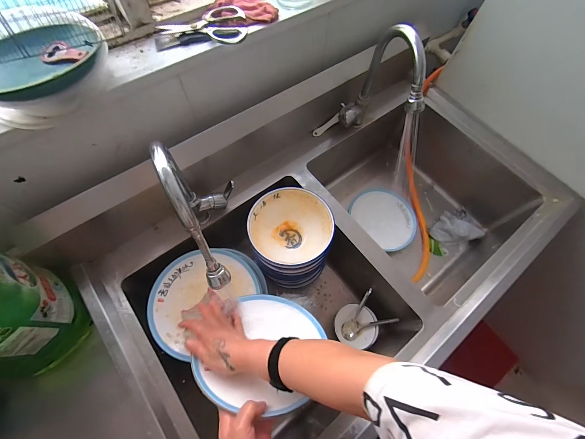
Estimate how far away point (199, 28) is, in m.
0.533
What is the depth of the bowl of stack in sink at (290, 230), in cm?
67.0
